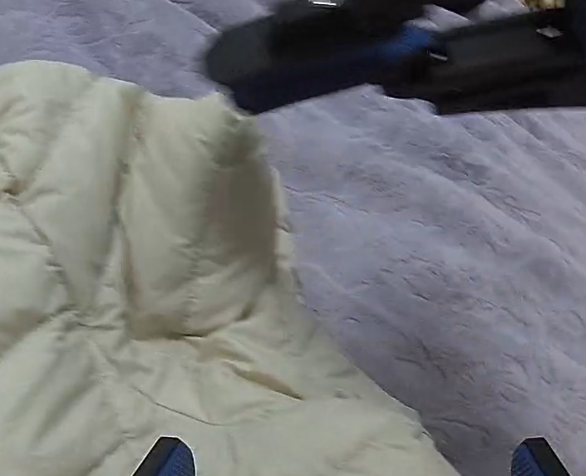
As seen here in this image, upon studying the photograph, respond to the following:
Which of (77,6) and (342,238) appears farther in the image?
(77,6)

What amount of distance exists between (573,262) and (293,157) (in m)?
0.280

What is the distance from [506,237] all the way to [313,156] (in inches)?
7.34

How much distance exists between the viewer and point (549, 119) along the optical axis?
54.6cm

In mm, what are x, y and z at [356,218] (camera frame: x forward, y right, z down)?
(314, 39, -12)

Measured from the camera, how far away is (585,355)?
0.345 metres

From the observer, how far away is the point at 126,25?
1.181 ft

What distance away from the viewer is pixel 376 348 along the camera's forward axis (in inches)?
10.69

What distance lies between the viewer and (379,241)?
31.2cm

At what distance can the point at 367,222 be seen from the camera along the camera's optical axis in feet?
1.039

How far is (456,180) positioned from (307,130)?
5.73 inches

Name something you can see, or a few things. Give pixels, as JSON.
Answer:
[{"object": "cream jacket", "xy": [83, 340]}]

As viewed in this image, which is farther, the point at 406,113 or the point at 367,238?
the point at 406,113

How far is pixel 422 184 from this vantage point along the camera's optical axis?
0.369m

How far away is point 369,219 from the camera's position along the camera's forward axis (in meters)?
0.317

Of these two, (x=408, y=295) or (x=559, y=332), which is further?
(x=559, y=332)

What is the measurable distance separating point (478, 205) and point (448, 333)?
0.493 ft

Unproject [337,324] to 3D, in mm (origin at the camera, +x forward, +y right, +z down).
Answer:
(271, 24, 46)
